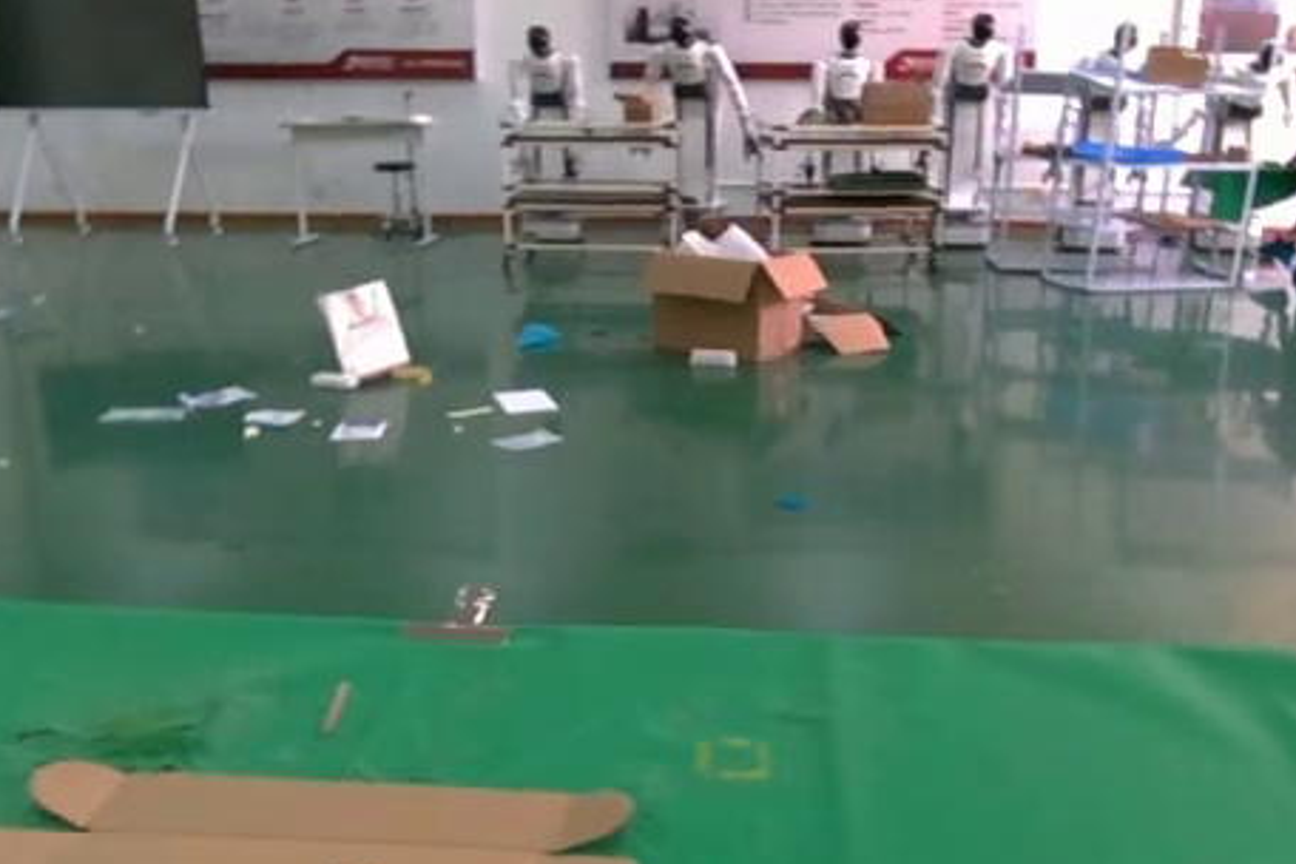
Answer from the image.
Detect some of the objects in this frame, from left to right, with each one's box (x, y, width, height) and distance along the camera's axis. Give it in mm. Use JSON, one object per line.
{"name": "black stool", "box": [372, 159, 63, 85], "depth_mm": 7200}
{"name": "white paper sheet", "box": [495, 389, 65, 26], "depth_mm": 4104}
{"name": "white humanoid robot", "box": [509, 26, 79, 156], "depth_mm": 6964}
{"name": "white humanoid robot", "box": [645, 14, 111, 191], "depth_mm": 6867}
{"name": "flattened cardboard box", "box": [645, 250, 182, 111], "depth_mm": 4206}
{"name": "white humanoid robot", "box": [810, 20, 74, 159], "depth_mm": 6736}
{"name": "white humanoid robot", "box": [935, 11, 77, 199], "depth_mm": 6790}

